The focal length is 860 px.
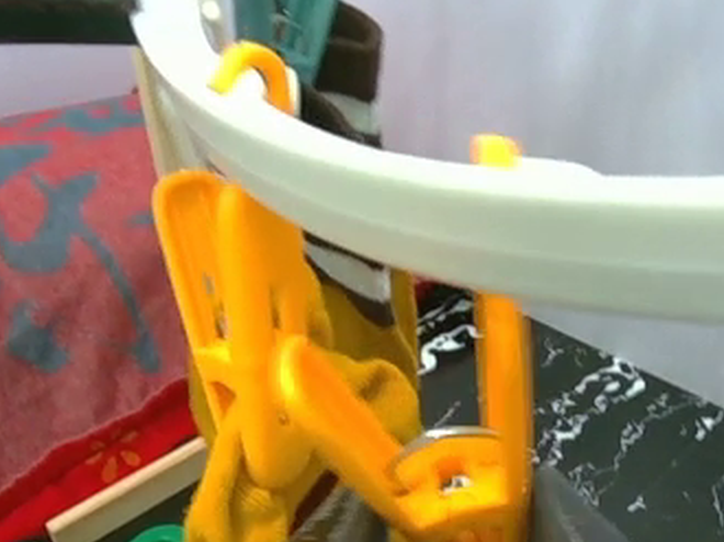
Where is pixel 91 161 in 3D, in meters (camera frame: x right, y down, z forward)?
(-0.195, -0.078, 0.665)

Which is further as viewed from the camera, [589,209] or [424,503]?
[424,503]

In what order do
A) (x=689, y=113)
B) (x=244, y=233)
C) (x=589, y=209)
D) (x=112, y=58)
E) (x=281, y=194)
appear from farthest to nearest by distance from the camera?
1. (x=112, y=58)
2. (x=689, y=113)
3. (x=244, y=233)
4. (x=281, y=194)
5. (x=589, y=209)

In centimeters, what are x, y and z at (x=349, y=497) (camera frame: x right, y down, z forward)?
(-0.2, 3.3, 12.2)

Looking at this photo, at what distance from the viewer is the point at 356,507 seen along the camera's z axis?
0.385 ft

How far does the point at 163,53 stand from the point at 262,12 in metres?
0.109

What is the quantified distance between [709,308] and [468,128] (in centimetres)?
65.9

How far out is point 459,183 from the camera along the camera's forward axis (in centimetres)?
8.3

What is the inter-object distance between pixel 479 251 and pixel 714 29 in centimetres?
51.5

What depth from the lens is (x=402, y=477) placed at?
0.118 m

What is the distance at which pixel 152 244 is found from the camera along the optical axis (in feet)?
2.044

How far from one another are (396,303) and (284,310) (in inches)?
5.38

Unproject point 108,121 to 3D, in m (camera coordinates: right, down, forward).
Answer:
(-0.196, -0.114, 0.716)

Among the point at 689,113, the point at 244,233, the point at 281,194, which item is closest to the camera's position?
the point at 281,194

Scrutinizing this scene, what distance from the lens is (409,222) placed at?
89mm

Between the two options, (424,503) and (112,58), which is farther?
(112,58)

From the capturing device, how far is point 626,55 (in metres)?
0.585

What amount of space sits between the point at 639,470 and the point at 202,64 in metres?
0.525

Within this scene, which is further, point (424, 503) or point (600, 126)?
point (600, 126)

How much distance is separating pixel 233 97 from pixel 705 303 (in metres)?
0.066

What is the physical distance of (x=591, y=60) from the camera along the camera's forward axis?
60.7 centimetres

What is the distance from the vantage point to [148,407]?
600 mm

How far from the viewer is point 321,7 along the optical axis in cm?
24.5
